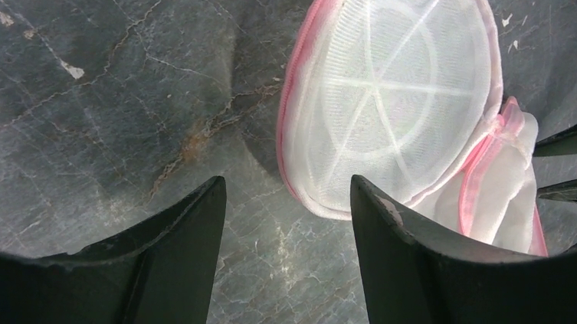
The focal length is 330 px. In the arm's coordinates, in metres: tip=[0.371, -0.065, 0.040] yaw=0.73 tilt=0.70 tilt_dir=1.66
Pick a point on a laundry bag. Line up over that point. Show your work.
Laundry bag: at (392, 117)
Going straight down, the gripper lands at: (278, 175)
Gap right in the image ≈ 0.088 m
Gap up in the image ≈ 0.011 m
Image right, in the arm's axes = (cos(yaw), sin(yaw)) = (cos(0.73), sin(0.73)) = (0.745, 0.667)
Image up, in the arm's axes = (-sin(yaw), cos(yaw)) = (-0.667, 0.745)
Move = gap right × image right + gap up × image up = 0.088 × (0.745, 0.667) + 0.011 × (-0.667, 0.745) = (0.058, 0.067) m
New position = tip + move = (0.371, -0.065) + (0.058, 0.067) = (0.429, 0.002) m
Distance to move = √(0.058² + 0.067²) = 0.089 m
Lined up to begin with (within 0.02 m)? 0.089 ≥ 0.02, so no
